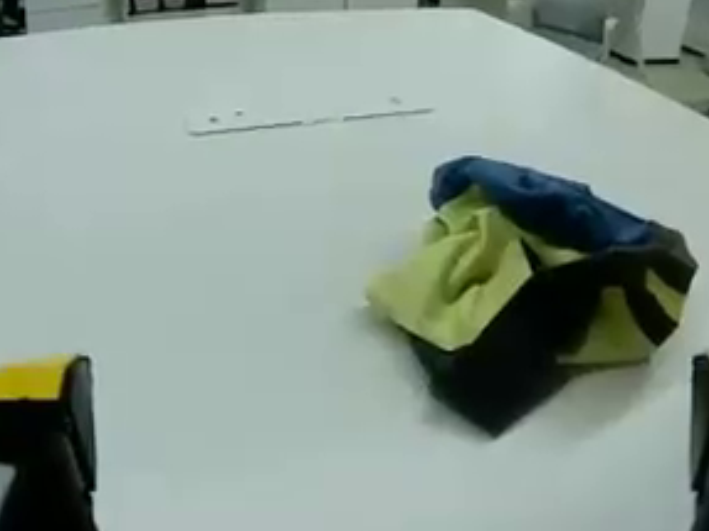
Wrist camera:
Check which of the thin pale strip @ (307, 119) and the white table @ (67, 206) is farther from the camera.
A. the white table
B. the thin pale strip
-> B
What's the distance from my viewpoint to the crumpled garment @ (537, 277)?
A. 56 cm
B. 29 cm
-> B
Is it the case that point (203, 107) is closer to the camera than point (97, 223)?
A. Yes
B. No
-> B
how far away is point (280, 58) from the camera in this shot
A. 78 cm
B. 347 cm
C. 37 cm
D. 165 cm
-> A
Looking at this photo, what's the depth of point (539, 500)?
A. 23 cm
B. 41 cm
-> A
What is the true 3D distance from the thin pale strip @ (307, 119) to the white table @ (67, 206)?
A. 29 cm
B. 62 cm
-> A
Let me check the distance from the crumpled garment @ (537, 277) to point (97, 223).
A. 56 cm
B. 35 cm
-> B
What depth does the camera see point (191, 129) at?
A. 77 cm
B. 55 cm
-> B
